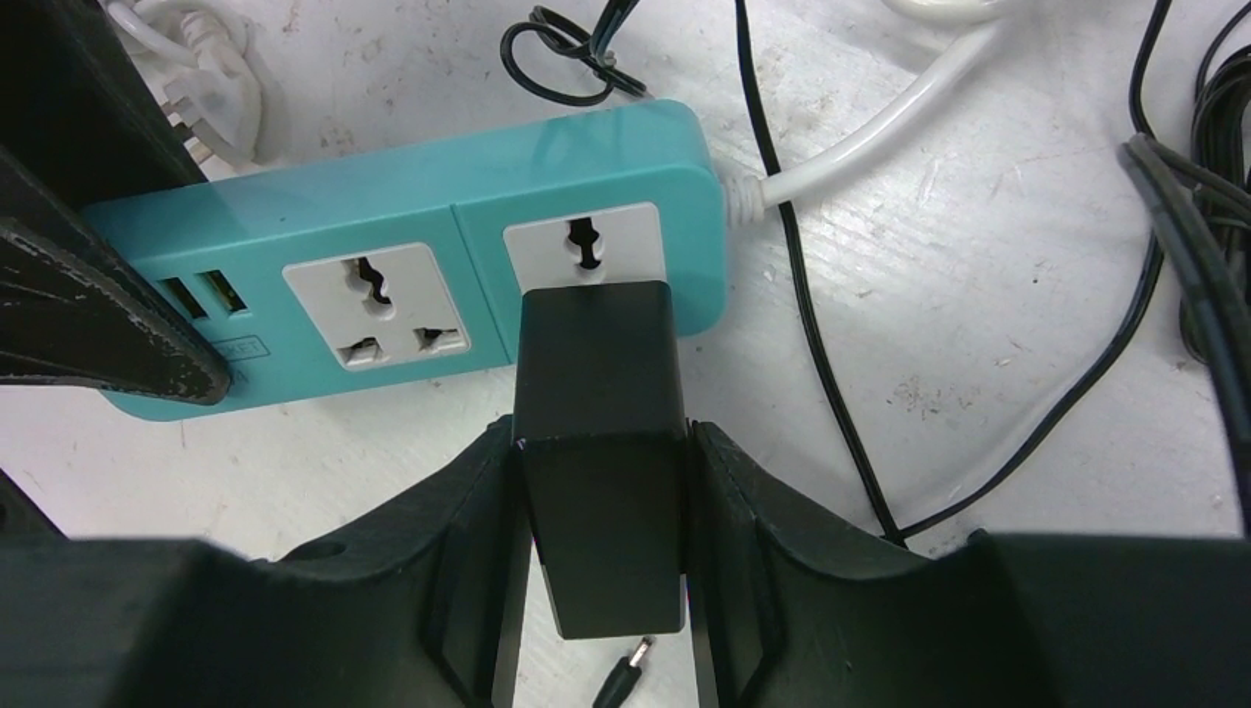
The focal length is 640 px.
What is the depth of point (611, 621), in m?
0.14
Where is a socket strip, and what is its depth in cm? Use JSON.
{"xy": [369, 192], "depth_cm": 13.9}
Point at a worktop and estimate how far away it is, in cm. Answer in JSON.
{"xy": [1003, 295], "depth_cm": 15.8}
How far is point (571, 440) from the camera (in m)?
0.11
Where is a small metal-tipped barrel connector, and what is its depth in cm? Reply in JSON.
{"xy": [627, 665], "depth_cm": 19.5}
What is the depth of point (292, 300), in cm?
14.4
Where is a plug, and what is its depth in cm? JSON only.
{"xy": [598, 398], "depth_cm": 11.6}
